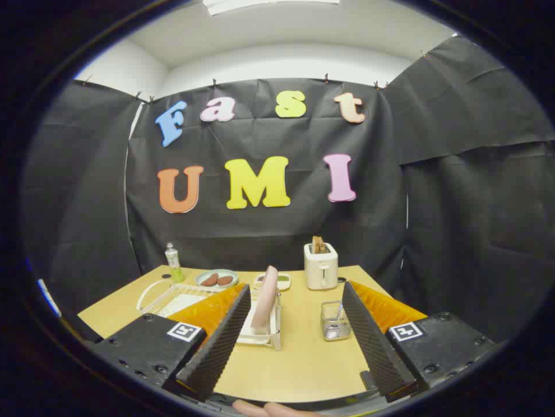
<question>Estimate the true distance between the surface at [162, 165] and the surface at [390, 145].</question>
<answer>55.6 inches</answer>
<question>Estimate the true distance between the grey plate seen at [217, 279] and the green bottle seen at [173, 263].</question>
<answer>8.6 inches</answer>
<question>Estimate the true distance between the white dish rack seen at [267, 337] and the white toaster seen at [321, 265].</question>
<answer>14.6 inches</answer>
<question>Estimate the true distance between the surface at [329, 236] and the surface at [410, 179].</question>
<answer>24.4 inches</answer>
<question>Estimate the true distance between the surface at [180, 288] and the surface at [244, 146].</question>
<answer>34.5 inches</answer>
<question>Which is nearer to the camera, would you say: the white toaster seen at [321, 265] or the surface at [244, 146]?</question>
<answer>The white toaster seen at [321, 265]</answer>
